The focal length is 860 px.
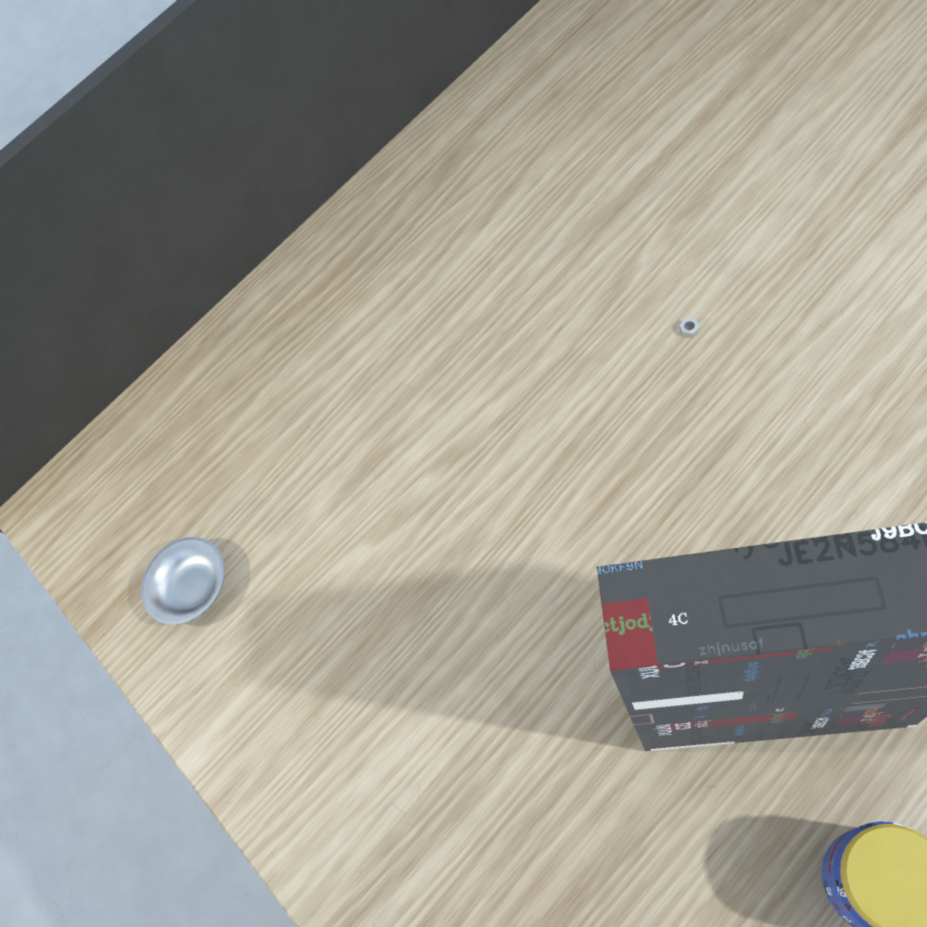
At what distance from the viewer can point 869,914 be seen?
19.97 inches

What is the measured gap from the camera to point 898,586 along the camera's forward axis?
0.408 m

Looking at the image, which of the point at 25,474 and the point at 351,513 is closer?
the point at 351,513

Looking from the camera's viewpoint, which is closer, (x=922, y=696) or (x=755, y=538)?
(x=922, y=696)

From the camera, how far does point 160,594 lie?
2.716ft

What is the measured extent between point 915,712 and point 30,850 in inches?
57.68

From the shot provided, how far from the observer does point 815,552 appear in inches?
16.72

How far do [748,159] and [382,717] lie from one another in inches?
26.17

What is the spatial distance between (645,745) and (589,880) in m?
0.107

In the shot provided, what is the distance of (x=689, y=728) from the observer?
582mm

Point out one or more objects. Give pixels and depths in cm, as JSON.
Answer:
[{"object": "bowl", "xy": [183, 580], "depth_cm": 83.3}, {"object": "nut", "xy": [689, 332], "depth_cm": 80.9}]

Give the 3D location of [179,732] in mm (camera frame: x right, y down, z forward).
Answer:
(-254, 241, 769)

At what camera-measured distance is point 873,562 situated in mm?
416

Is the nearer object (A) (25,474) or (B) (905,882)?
(B) (905,882)

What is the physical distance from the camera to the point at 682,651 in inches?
16.52

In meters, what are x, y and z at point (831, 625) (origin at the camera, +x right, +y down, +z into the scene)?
(0.175, 0.077, 0.408)

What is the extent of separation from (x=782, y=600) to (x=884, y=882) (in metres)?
0.227

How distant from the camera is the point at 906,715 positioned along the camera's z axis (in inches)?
22.89
